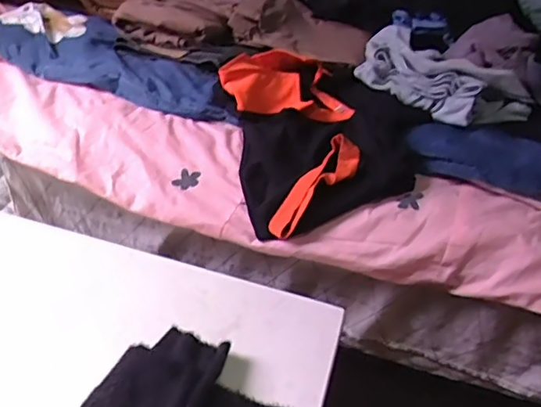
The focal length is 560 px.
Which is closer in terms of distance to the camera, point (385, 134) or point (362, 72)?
point (385, 134)

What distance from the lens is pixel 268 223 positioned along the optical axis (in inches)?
26.06

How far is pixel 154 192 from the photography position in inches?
27.45

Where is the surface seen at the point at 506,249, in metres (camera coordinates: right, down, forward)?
(0.262, 0.051, 0.618)

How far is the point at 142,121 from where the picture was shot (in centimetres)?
75.1

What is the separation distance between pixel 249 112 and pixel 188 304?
266mm

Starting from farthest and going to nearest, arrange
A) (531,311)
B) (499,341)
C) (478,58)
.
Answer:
(478,58) > (499,341) > (531,311)

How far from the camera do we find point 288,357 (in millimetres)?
618

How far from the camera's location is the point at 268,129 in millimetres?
736

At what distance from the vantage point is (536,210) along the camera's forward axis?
2.176 feet

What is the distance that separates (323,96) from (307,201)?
0.681 ft

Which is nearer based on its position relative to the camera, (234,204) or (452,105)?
(234,204)

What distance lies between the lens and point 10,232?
28.19 inches

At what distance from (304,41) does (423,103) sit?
248 millimetres

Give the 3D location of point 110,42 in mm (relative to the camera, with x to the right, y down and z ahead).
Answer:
(-262, -263, 910)

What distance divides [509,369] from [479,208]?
0.700 ft

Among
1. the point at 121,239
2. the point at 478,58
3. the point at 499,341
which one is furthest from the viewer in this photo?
the point at 478,58

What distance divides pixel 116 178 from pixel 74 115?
0.402 ft

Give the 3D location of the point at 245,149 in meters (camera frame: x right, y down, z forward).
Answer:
(-0.033, -0.070, 0.731)

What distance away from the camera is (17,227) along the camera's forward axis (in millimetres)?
725

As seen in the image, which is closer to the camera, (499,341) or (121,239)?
(499,341)

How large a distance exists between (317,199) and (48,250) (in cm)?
34.4

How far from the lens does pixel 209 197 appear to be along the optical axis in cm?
69.3
